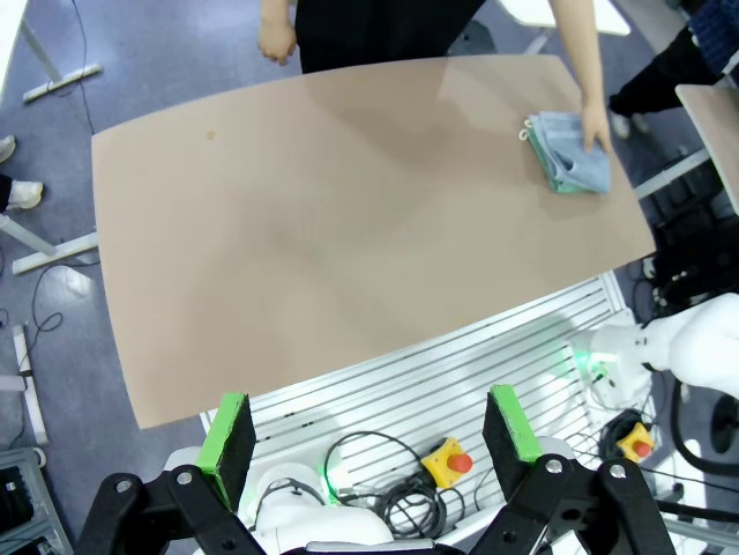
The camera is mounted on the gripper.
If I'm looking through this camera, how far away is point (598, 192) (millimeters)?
Close to 884 mm.
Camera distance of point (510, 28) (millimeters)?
Maybe 2193 mm.
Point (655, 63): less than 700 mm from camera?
no
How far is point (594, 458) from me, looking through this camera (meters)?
It's roughly 0.884 m from the lens.
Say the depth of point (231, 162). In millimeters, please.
That's 747 mm.
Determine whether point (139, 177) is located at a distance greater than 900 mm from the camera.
no
